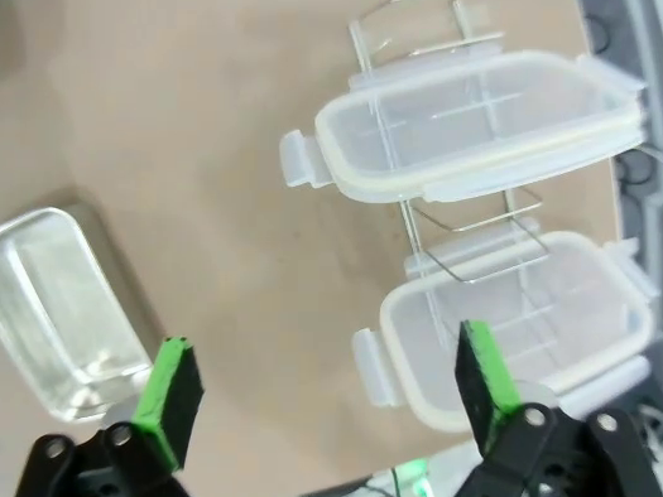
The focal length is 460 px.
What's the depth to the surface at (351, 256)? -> 38.2cm
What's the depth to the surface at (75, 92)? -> 31.5cm
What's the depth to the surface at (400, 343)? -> 32.2cm
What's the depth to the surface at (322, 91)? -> 33.6cm
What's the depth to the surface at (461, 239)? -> 38.4cm
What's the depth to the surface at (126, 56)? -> 31.1cm
